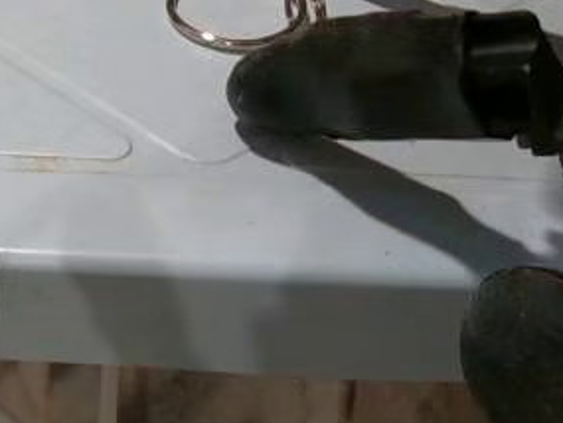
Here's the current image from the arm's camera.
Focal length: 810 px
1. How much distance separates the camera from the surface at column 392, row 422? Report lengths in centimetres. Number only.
98.2
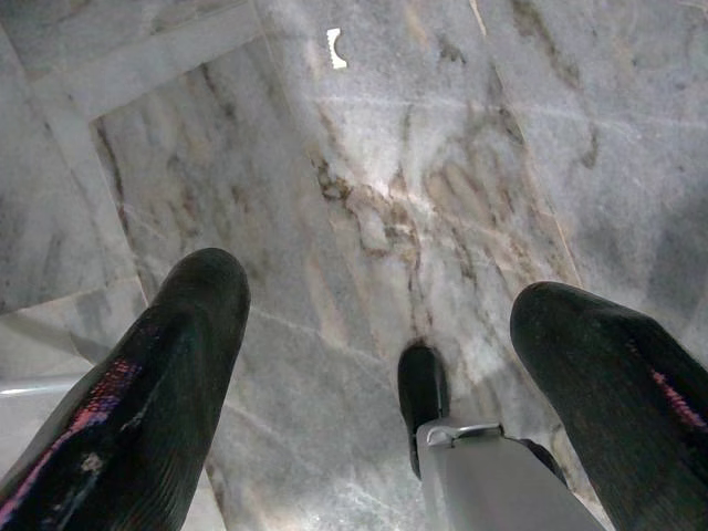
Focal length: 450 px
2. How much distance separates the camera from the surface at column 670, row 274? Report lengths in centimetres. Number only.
66.4
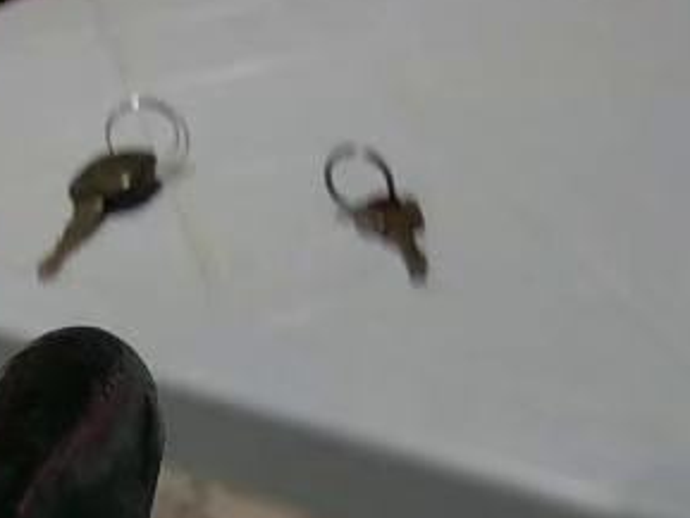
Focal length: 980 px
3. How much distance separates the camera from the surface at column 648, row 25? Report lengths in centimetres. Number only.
49.0
